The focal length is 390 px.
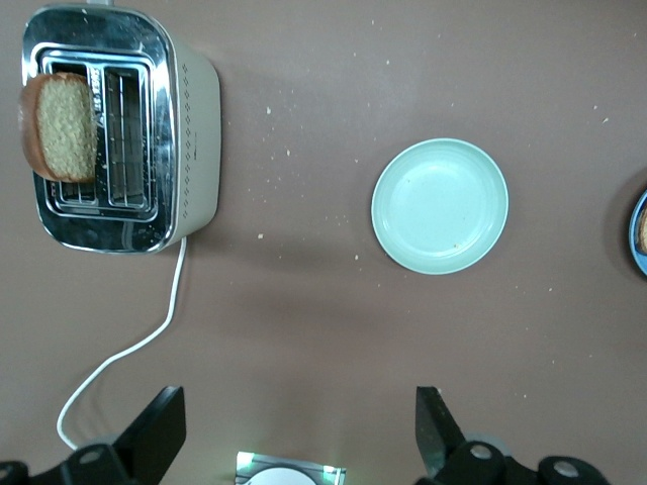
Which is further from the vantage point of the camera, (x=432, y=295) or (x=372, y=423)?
(x=372, y=423)

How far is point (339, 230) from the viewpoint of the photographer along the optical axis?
0.598 meters

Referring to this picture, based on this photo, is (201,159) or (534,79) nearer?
(201,159)

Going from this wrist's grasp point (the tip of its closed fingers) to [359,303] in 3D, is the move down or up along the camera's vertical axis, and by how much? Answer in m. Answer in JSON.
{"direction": "down", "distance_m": 0.028}

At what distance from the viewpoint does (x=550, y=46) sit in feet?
1.753

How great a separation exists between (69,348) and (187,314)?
0.216 m

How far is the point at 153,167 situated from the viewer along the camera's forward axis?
0.406 m

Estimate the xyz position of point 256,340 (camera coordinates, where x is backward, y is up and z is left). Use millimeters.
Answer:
(-642, -153, 116)

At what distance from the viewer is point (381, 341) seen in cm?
63.8

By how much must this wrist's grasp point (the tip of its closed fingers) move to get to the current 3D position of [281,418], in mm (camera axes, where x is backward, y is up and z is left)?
(-511, -236, 68)

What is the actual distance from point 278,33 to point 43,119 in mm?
318

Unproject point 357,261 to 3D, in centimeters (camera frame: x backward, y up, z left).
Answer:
(-60.9, -2.2, -4.7)

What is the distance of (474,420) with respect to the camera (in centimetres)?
66.9

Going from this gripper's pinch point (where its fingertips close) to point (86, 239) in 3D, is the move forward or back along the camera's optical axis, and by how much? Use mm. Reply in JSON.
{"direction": "forward", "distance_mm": 256}

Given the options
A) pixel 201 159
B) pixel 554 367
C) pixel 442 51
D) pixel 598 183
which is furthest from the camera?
pixel 554 367

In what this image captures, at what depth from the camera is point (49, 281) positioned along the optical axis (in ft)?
2.048

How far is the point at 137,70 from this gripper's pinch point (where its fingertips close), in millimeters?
366

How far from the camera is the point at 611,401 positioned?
2.155ft

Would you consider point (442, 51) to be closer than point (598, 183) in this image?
Yes

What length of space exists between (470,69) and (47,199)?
21.64 inches

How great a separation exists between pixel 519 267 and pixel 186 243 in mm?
518

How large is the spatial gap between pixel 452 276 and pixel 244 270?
1.069 ft

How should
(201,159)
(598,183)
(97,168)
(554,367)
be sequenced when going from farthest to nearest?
1. (554,367)
2. (598,183)
3. (201,159)
4. (97,168)

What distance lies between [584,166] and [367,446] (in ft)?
1.878

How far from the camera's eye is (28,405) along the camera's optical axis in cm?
67.9

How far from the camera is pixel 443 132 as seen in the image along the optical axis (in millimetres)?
563

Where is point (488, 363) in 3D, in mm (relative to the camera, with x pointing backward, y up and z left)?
(-644, -192, -267)
